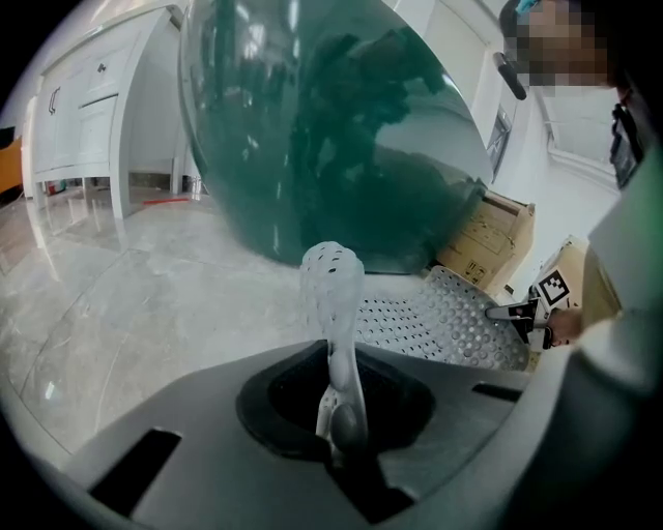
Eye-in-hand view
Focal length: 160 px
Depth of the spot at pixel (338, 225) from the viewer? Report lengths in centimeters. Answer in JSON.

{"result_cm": 33.8}

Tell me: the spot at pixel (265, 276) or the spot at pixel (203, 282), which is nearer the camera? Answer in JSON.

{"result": "spot at pixel (203, 282)"}

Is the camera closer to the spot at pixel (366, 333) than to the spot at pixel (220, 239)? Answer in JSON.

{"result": true}

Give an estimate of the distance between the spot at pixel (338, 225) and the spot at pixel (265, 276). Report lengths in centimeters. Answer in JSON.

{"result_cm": 19.9}

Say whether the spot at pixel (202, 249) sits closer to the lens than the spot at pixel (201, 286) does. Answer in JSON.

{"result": false}

